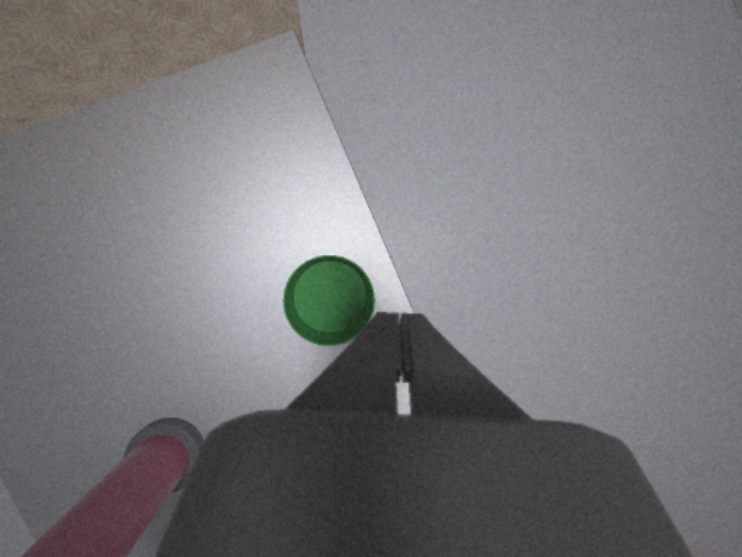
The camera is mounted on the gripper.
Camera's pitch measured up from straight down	6 deg
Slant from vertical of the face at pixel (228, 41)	0 deg
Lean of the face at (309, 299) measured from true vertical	90 deg
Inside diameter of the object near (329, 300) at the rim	104 mm
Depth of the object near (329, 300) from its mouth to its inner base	51 mm
